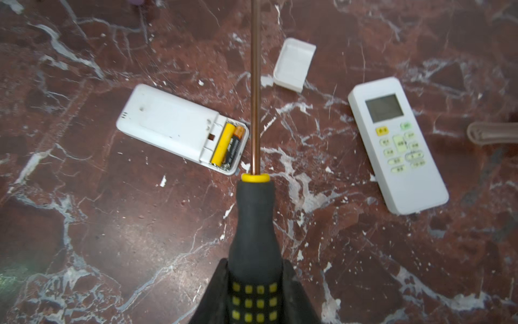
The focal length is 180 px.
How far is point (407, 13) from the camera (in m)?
0.238
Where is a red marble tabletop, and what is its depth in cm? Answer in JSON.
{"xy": [84, 224], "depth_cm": 18.3}
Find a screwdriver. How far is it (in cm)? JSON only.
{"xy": [254, 213], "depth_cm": 8.0}
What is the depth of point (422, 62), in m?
0.225
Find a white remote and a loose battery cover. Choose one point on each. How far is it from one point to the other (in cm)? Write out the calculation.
White remote: pixel (168, 120), depth: about 18.6 cm
Loose battery cover: pixel (294, 63), depth: about 21.6 cm
Gap in the image plane: about 15.3 cm
Depth gap = 21.6 - 18.6 = 3.0 cm
Total distance = sqrt(gap in the image plane^2 + depth gap^2) = sqrt(15.3^2 + 3.0^2) = 15.6 cm
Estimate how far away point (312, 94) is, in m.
0.214
